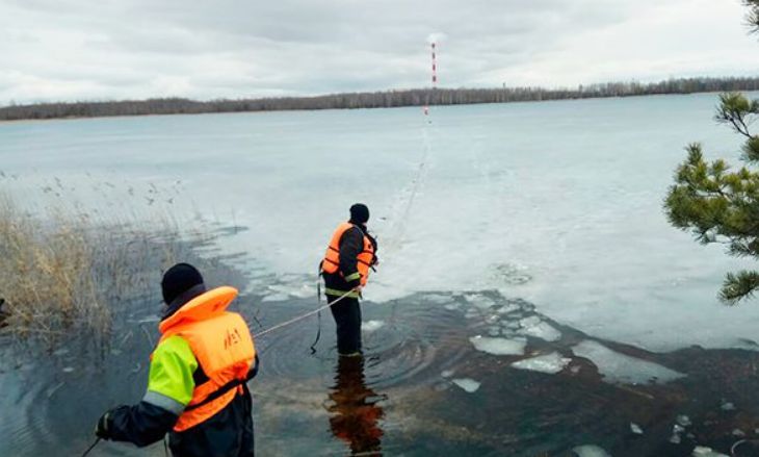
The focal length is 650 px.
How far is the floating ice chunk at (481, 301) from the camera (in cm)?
725.0
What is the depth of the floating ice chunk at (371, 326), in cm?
664.5
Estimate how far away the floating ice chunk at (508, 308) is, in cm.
693.4
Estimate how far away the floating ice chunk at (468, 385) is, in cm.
525.8
